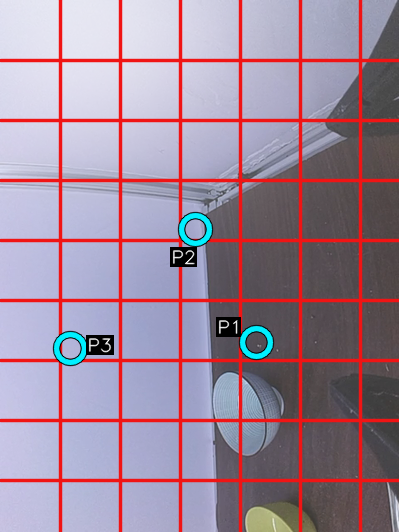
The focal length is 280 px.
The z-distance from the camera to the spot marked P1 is 37 cm.
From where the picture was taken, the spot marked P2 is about 53 cm away.
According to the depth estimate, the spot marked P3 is 40 cm from the camera.
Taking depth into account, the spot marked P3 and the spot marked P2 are 31 cm apart.
